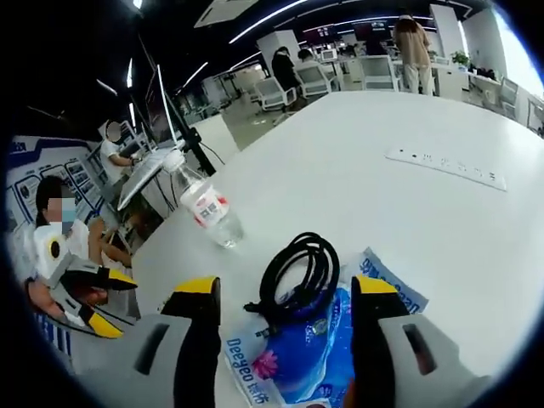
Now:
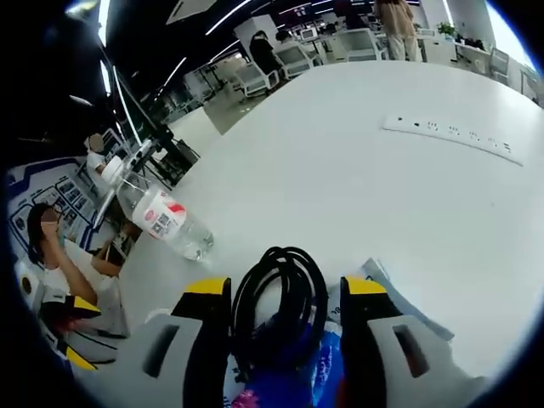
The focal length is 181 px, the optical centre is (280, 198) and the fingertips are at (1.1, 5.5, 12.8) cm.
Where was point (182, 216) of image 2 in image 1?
[225, 207]
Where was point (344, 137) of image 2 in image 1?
[353, 161]
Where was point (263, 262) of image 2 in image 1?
[291, 246]
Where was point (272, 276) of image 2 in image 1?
[297, 257]
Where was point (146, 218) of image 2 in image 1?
[198, 204]
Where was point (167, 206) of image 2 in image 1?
[216, 197]
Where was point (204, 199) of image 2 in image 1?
[234, 198]
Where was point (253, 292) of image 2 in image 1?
[277, 273]
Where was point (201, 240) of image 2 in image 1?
[234, 231]
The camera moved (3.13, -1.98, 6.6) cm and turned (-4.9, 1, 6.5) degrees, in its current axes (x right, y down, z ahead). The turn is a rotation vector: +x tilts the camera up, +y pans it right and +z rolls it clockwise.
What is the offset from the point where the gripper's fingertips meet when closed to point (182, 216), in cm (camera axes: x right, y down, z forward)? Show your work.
In image 1: (225, 207)
Lens distortion: too large to triangulate
Depth ≈ 18.9 cm
Right of the camera ≈ -11.5 cm
Down from the camera ≈ 2.1 cm
From the fingertips = (right, down, depth) − fingertips = (-11.5, 2.1, 18.9) − (1.1, 5.5, 12.8) = (-12.6, -3.4, 6.1) cm
Is that point where the fingertips would close? no
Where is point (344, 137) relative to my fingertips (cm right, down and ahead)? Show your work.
In image 1: (353, 161)
Lens distortion: small
Corrected for the turn = (353, 161) rotated by (4.9, -1, -6.5) degrees = (345, 137)
Parallax in x = 345 − 344 = 1 px, too small to triangulate
Depth ≈ 26.5 cm
Right of the camera ≈ 10.3 cm
Down from the camera ≈ -9.8 cm
From the fingertips = (right, down, depth) − fingertips = (10.3, -9.8, 26.5) − (1.1, 5.5, 12.8) = (9.2, -15.3, 13.7) cm
Is that point where the fingertips would close? no
